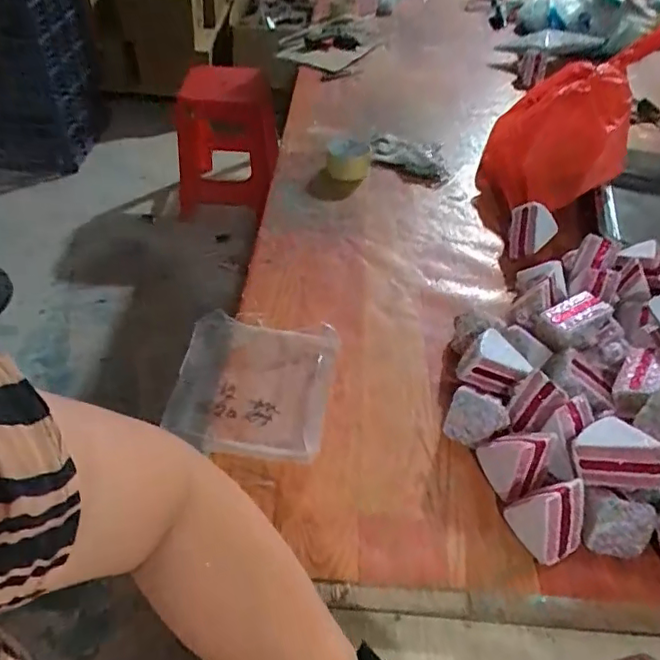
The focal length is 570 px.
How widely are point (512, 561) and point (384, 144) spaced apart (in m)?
0.782

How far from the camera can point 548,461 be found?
1.922ft

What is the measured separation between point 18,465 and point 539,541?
50.3 centimetres

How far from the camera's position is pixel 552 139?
92.2cm

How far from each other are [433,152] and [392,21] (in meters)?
0.618

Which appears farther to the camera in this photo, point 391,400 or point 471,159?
point 471,159

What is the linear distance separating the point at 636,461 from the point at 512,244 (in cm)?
46.3

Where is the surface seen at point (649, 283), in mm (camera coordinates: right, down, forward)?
(450, -66, 799)

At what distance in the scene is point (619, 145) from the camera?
3.035 ft

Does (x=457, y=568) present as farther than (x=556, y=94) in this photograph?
No

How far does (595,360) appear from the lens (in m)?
0.708

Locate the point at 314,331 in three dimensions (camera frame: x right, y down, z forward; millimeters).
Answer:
(-21, 2, 752)

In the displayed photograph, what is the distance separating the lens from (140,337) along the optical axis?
6.875ft

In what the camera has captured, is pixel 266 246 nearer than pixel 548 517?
No

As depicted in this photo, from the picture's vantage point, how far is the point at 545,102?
96.1 centimetres

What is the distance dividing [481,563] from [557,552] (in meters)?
0.074

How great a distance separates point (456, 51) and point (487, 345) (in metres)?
0.827

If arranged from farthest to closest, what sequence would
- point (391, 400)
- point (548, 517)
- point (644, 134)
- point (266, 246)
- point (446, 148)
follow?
1. point (644, 134)
2. point (446, 148)
3. point (266, 246)
4. point (391, 400)
5. point (548, 517)

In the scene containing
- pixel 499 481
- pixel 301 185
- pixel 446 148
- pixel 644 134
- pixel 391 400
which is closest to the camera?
pixel 499 481

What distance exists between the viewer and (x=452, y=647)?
0.528 meters

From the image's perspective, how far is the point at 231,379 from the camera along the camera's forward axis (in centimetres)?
71.1

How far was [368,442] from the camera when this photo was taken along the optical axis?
2.122 ft

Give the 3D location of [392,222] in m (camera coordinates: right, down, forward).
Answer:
(0.111, -0.192, 1.010)
